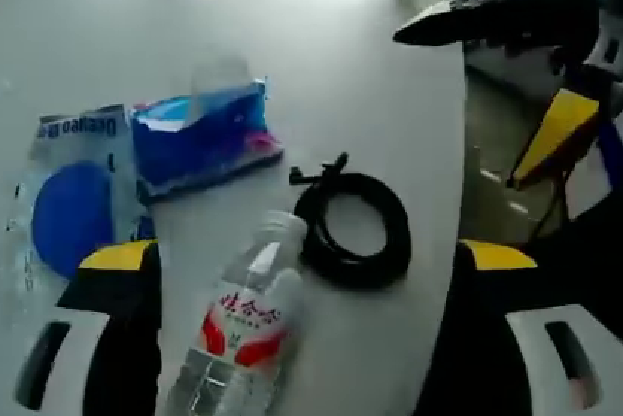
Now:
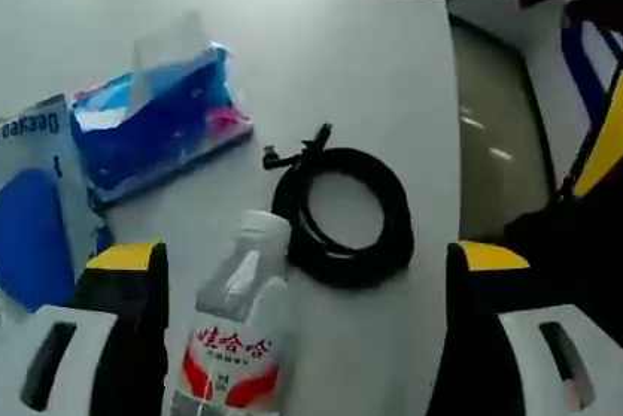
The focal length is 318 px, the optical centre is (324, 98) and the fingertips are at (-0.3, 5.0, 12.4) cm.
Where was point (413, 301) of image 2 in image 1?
[409, 308]
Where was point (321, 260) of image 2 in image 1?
[331, 263]
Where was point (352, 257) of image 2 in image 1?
[359, 263]
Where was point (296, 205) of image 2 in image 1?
[314, 219]
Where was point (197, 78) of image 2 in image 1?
[240, 106]
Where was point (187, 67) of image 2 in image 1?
[232, 96]
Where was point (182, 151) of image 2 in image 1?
[222, 164]
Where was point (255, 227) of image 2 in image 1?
[279, 224]
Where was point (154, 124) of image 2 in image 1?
[201, 139]
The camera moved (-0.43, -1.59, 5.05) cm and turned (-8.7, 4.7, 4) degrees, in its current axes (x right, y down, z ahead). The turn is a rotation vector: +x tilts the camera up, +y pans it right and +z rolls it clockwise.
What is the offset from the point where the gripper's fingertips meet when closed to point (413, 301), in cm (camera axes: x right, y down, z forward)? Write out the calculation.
Match in image 1: (409, 308)
Lens distortion: significant, but it mostly cancels in the depth
Without the rotation = (409, 308) rotated by (8.7, -4.7, -4) degrees = (387, 237)
Parallax in y = 237 - 301 = -64 px
Pixels from centre = 237 - 98 = 139 px
Depth = (focal length * move down - pixels from centre * move ahead) / parallax = (318 * (-1.59) - 139 * 5.05) / (-64) = (-505.62 - 701.95) / (-64) = -1207.57 / (-64) = 18.9 cm
Right of the camera: about 6.5 cm
Down from the camera: about 14.7 cm
Offset = (right, down, depth) - fingertips = (6.5, 14.7, 18.9) - (-0.3, 5.0, 12.4) = (6.8, 9.7, 6.5) cm
If I closed now, would that point be between the fingertips? no
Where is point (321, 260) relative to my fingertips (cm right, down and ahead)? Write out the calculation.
Match in image 1: (331, 263)
Lens distortion: significant, but it mostly cancels in the depth
Without the rotation = (331, 263) rotated by (8.7, -4.7, -4) degrees = (314, 206)
Parallax in y = 206 - 260 = -54 px
Pixels from centre = 206 - 98 = 108 px
Depth = (focal length * move down - pixels from centre * move ahead) / parallax = (318 * (-1.59) - 108 * 5.05) / (-54) = (-505.62 - 545.4) / (-54) = -1051.02 / (-54) = 19.5 cm
Right of the camera: about -0.2 cm
Down from the camera: about 11.0 cm
Offset = (right, down, depth) - fingertips = (-0.2, 11.0, 19.5) - (-0.3, 5.0, 12.4) = (0.1, 6.0, 7.1) cm
If I closed now, would that point be between the fingertips? no
